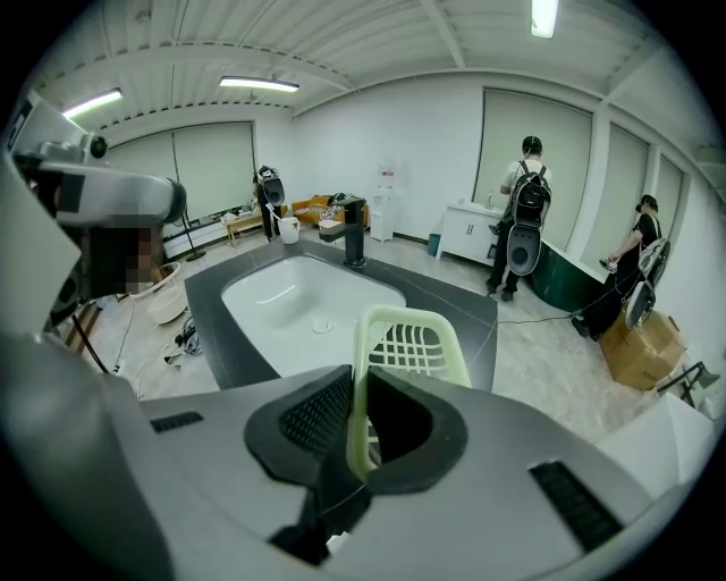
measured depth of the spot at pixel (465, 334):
1 ft.
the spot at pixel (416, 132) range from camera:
7 ft.
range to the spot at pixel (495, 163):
5 ft.
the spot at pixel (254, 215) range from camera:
10 ft.
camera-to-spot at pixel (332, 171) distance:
11 ft.
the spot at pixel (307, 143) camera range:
11 ft.
